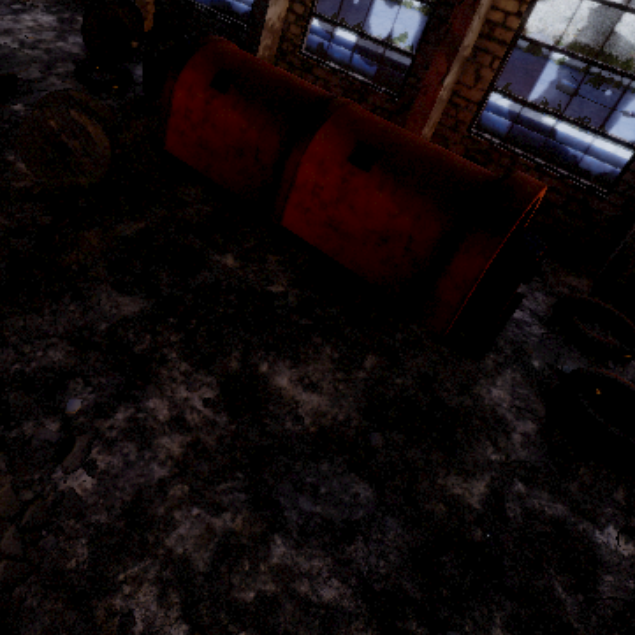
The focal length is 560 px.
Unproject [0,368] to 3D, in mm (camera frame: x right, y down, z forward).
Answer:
(-3689, 602, 6233)

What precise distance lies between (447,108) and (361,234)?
4.79 meters

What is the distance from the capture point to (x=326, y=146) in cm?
889

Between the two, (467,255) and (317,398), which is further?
(467,255)

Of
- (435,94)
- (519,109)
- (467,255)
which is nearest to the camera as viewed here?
(467,255)

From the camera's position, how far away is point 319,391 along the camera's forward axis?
772cm

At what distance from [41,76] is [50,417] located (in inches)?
366

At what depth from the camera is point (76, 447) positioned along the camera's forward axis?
5.94 m

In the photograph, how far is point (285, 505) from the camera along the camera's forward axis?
6.48m

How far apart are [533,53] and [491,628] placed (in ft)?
89.8

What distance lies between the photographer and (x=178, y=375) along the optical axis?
7.21 m

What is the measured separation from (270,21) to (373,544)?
1120cm

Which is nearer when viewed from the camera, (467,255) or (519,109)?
(467,255)

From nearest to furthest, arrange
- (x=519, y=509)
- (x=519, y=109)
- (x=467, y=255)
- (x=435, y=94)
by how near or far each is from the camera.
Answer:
(x=519, y=509) → (x=467, y=255) → (x=435, y=94) → (x=519, y=109)

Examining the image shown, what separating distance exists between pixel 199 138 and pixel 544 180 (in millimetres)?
6927

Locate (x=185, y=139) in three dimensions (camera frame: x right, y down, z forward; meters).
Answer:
(-2.52, -3.41, 10.16)

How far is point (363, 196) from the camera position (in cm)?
878

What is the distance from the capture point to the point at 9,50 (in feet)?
34.4

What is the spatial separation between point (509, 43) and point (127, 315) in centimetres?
888

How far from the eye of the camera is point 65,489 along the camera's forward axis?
5.63 m

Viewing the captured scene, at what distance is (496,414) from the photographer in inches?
328

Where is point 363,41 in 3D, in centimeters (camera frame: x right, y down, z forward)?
(186, -1120, 2189)
